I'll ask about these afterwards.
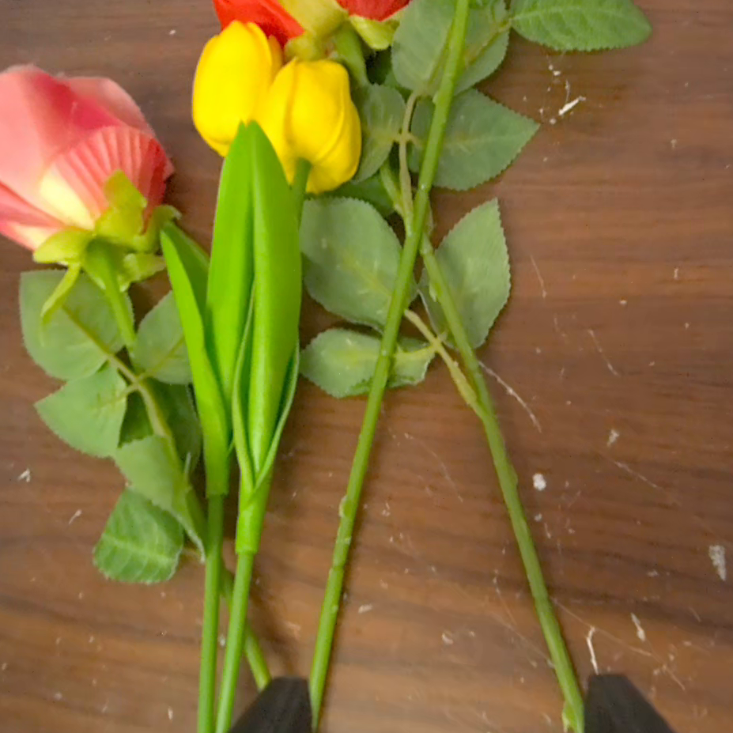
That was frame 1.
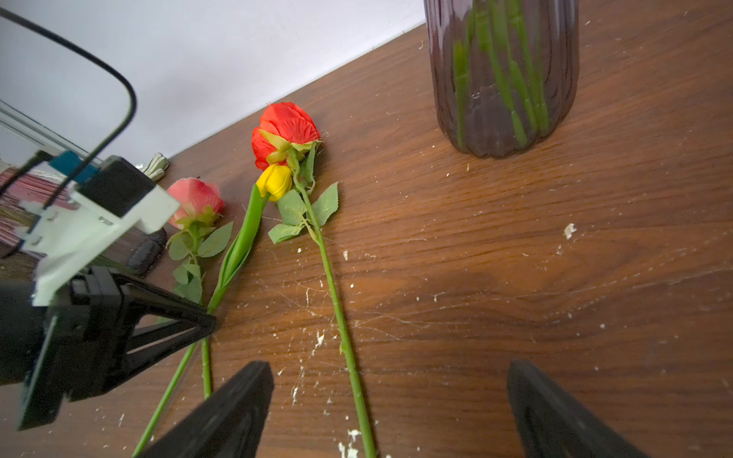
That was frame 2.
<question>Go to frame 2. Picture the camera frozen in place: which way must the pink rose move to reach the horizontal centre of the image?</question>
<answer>right</answer>
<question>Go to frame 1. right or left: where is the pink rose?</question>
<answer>left</answer>
